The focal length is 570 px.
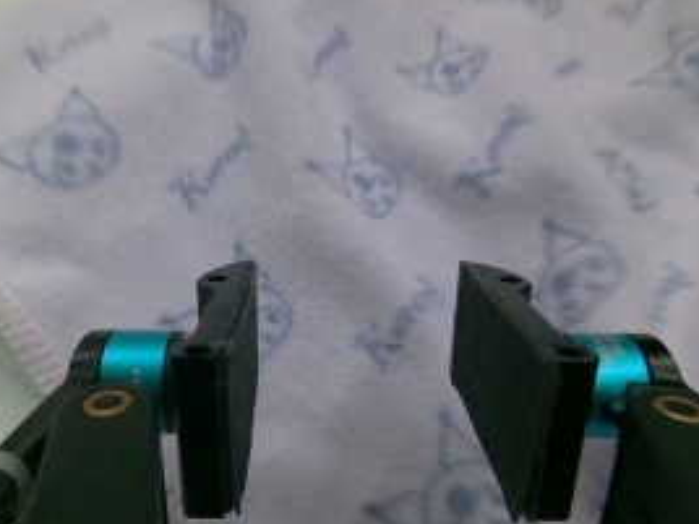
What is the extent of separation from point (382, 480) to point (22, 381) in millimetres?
78

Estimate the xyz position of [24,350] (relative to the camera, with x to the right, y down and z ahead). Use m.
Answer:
(-0.067, 0.018, 0.111)

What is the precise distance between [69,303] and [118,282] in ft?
0.04

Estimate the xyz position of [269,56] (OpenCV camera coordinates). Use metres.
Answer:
(-0.025, -0.063, 0.174)

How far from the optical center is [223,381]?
72mm

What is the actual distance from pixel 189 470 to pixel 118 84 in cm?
13.4

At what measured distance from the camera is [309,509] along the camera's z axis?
0.320 feet

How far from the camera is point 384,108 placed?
0.17m

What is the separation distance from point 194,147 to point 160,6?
62mm

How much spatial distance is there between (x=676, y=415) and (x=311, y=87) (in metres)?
0.13

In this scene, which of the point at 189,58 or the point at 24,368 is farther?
the point at 189,58

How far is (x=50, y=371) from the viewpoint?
0.340ft

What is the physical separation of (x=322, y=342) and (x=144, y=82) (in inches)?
4.01

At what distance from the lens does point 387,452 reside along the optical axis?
108mm

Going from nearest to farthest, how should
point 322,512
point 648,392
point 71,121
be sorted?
point 648,392 < point 322,512 < point 71,121

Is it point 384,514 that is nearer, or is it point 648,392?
point 648,392

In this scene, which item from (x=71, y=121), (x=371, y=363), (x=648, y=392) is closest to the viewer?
(x=648, y=392)

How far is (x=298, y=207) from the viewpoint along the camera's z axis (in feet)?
0.47

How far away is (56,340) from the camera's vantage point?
0.11 meters

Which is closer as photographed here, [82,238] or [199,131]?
[82,238]

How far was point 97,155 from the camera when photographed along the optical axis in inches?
5.90

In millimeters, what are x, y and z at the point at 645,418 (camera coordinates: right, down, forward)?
(35, 19, 69)

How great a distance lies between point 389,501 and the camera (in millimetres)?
101
